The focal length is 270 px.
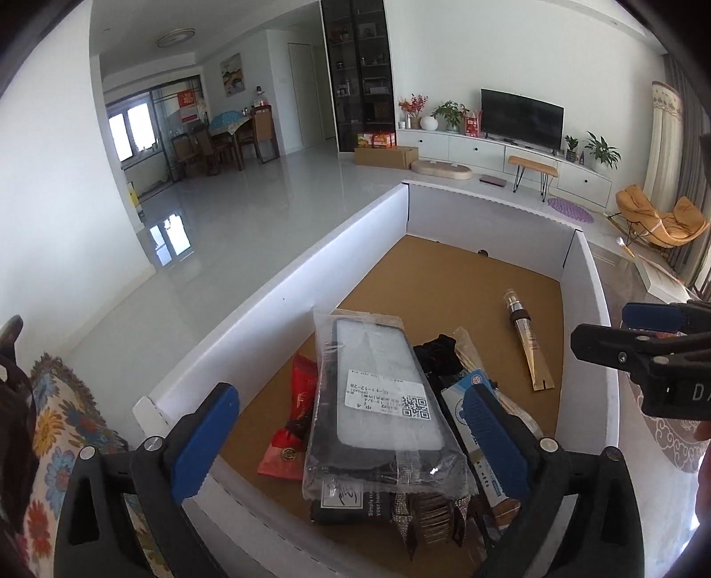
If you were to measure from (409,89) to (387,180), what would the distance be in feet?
4.273

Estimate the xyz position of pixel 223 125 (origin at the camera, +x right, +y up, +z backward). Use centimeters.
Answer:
(-190.8, 278.6, -317.0)

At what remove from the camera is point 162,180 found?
151.30 inches

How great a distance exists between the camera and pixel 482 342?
299 mm

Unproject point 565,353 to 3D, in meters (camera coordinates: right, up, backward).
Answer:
(0.264, -0.055, -0.253)

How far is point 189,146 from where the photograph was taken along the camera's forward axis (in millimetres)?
3638

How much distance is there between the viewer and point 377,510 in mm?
183

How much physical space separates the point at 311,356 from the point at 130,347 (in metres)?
1.461

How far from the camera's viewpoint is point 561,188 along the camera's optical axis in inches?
75.25

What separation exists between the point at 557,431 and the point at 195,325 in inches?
57.86

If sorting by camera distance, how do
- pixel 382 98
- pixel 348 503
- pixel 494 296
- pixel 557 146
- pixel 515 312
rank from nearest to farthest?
pixel 348 503
pixel 515 312
pixel 494 296
pixel 557 146
pixel 382 98

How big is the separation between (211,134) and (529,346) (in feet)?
15.848

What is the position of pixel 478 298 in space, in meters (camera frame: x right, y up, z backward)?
(0.183, 0.014, -0.353)

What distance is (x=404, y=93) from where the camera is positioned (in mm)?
2351

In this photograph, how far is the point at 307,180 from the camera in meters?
2.684

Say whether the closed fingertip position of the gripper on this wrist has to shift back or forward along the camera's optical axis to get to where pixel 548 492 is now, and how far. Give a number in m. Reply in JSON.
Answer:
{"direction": "back", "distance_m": 0.091}

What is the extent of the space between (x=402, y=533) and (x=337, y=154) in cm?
398.5

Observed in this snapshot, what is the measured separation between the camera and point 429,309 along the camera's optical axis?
349 mm

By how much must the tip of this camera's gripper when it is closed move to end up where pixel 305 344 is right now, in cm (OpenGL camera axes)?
(-5.2, -0.8, -19.3)

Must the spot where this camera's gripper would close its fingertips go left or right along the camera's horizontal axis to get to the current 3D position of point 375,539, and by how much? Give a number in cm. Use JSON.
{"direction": "right", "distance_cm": 2.2}

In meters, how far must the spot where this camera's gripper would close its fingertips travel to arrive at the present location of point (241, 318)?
0.134

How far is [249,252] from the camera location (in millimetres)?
1740

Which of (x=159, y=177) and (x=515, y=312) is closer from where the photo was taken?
(x=515, y=312)

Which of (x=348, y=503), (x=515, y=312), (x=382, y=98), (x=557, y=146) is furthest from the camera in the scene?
(x=382, y=98)

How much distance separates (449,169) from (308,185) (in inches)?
56.47

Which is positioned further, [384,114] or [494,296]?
[384,114]
